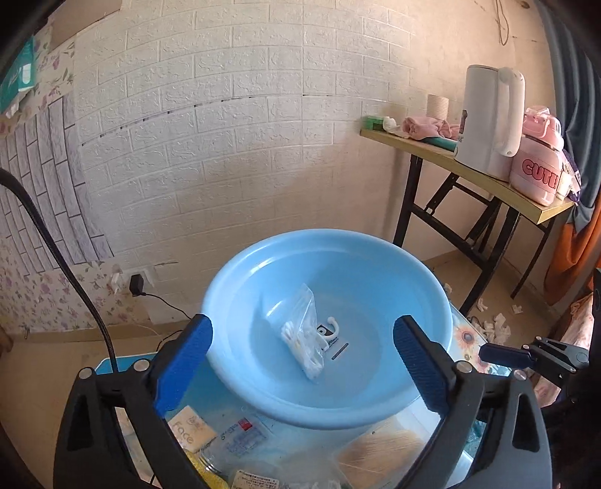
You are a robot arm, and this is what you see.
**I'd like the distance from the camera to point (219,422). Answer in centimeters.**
18.7 centimeters

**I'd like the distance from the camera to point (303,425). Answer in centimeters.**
12.2 centimeters

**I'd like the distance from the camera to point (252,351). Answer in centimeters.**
24.2 centimeters

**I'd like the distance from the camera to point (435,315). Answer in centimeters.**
20.4 centimeters

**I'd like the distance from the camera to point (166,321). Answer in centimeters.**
84.1 centimeters

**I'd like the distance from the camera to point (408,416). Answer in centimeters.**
18.6 centimeters

